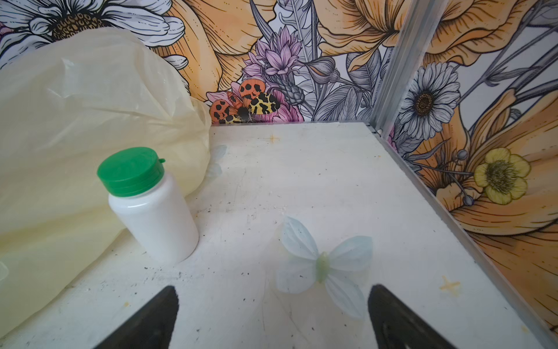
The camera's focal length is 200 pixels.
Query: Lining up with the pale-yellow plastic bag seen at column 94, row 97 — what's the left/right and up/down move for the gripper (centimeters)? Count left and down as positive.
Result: 15.7, -7.5
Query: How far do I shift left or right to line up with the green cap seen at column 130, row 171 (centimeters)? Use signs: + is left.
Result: 10.0
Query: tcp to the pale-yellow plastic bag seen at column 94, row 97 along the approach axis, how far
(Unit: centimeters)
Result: 12.8
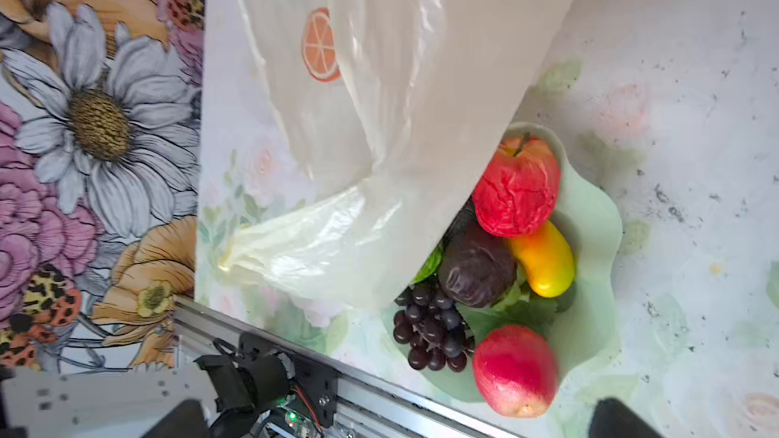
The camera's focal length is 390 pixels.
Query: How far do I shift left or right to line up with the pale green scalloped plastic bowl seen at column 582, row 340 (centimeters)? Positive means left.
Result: -14.1
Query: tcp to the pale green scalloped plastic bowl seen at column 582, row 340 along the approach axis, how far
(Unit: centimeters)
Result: 15.5
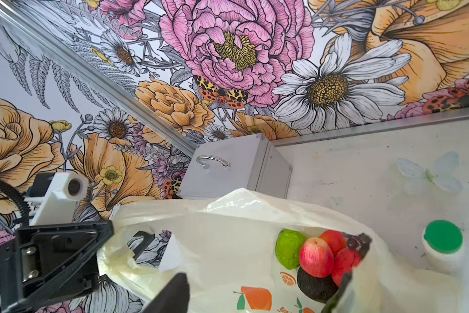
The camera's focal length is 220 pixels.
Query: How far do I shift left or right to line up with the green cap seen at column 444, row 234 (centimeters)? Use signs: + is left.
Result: -24.6
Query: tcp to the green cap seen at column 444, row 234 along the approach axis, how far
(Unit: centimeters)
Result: 15.8
